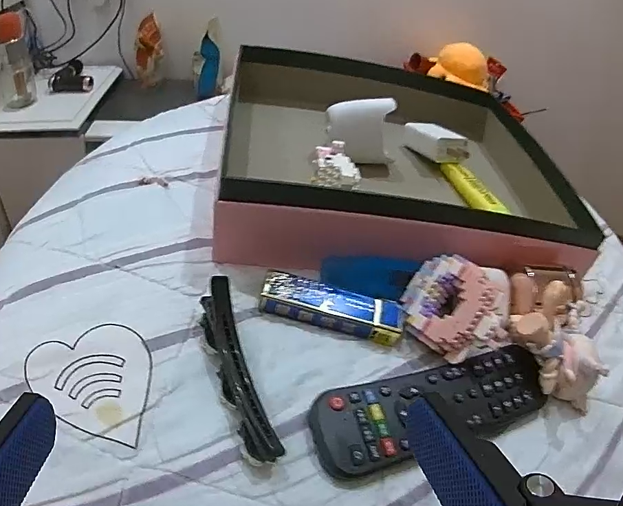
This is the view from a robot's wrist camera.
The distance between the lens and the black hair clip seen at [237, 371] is 18.4 centimeters.
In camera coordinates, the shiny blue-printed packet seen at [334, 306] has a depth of 22.8 centimeters.
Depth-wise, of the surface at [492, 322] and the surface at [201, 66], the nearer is the surface at [492, 322].
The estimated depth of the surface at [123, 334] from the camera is 19.7 centimeters.
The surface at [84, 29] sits 99.5 centimeters from the camera.
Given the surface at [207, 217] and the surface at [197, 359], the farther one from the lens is the surface at [207, 217].
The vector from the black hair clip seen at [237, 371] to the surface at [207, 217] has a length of 12.4 centimeters.
